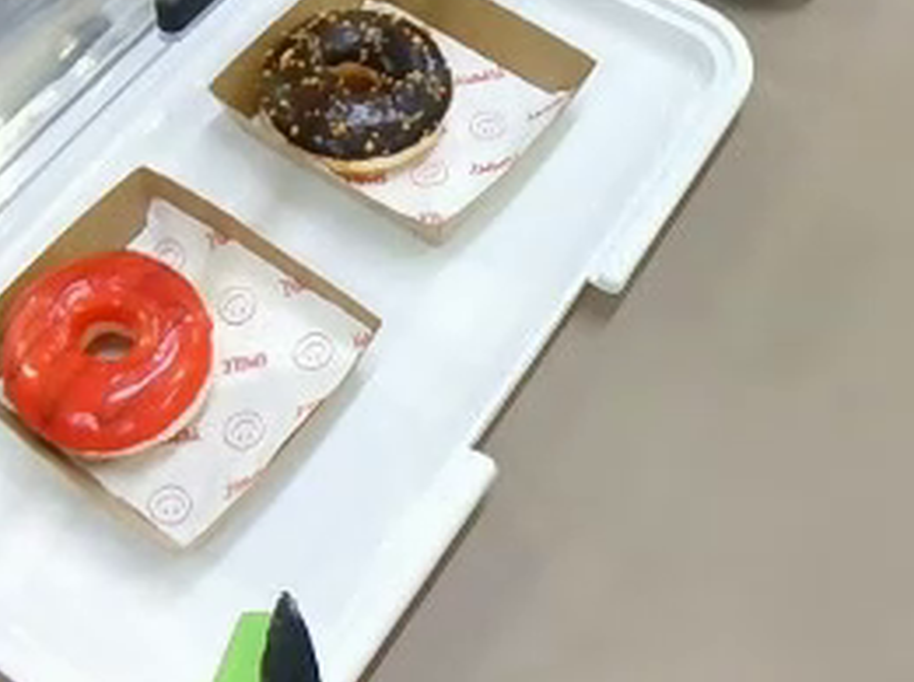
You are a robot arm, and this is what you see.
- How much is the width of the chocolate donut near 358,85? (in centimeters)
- Roughly 8.8 centimeters
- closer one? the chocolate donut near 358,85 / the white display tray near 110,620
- The white display tray
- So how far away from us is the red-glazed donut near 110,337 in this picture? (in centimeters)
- Roughly 50.9 centimeters
